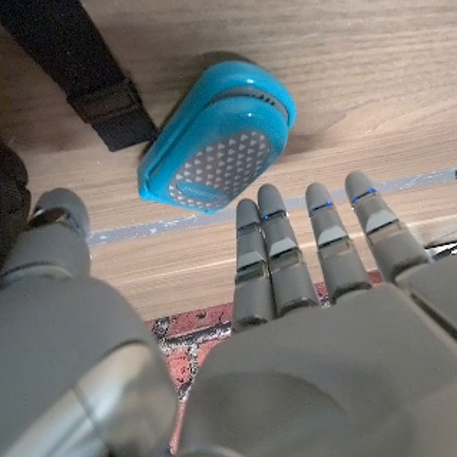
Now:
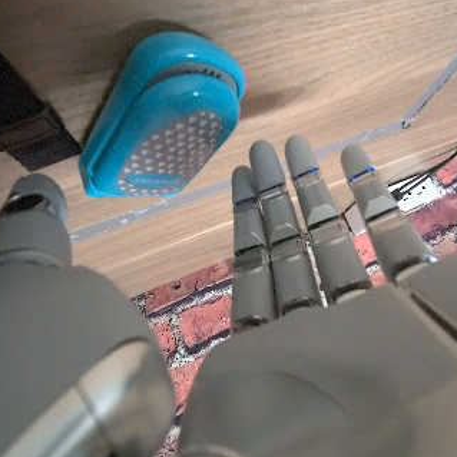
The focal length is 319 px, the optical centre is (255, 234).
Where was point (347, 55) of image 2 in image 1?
[393, 82]
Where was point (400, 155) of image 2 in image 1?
[451, 211]
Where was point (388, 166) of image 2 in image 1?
[437, 222]
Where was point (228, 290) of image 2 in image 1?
hidden
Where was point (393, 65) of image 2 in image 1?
[445, 101]
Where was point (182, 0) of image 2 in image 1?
out of view
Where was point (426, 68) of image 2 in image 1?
out of view
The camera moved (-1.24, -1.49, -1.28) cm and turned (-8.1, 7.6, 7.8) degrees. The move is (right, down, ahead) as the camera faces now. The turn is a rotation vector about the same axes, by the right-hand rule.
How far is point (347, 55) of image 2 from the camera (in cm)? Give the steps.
Match in image 1: (393, 82)
Lens distortion: small, but non-square pixels can throw off triangulation
Estimated depth ≈ 18.4 cm
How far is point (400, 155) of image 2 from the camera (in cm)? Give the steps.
Match in image 1: (451, 211)
Lens distortion: small, but non-square pixels can throw off triangulation
Estimated depth ≈ 41.1 cm
